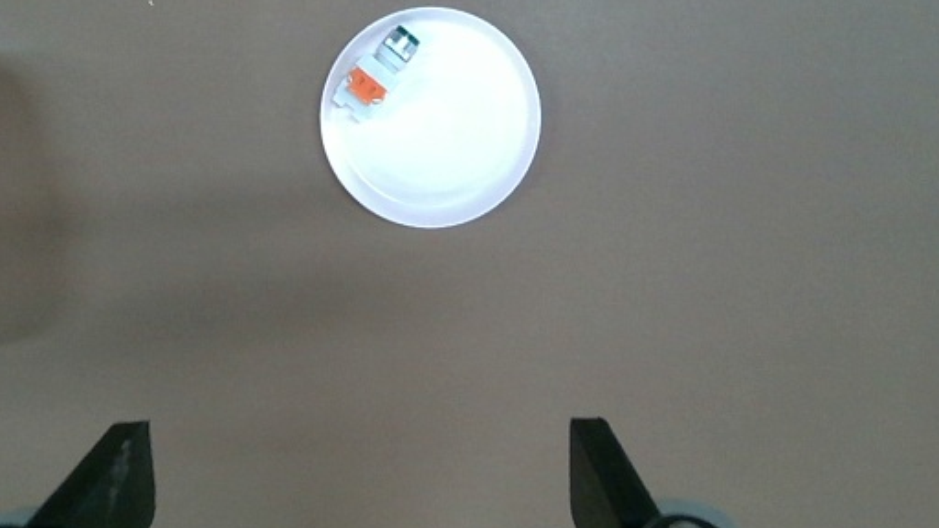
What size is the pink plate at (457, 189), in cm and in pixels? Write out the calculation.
Actual size ≈ 18.7 cm
Edge pixels: (320, 118), (541, 118)
Size in the image = 541 - 320 = 221 px
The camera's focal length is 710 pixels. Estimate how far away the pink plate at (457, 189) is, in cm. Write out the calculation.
Depth = focal length * actual size / size in the image = 710 * 18.7 / 221 = 60.1 cm
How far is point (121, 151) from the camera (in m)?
0.618
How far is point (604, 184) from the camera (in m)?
0.615
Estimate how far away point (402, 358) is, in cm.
63.6
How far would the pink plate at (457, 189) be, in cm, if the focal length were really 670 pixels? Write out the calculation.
Depth = focal length * actual size / size in the image = 670 * 18.7 / 221 = 56.7 cm
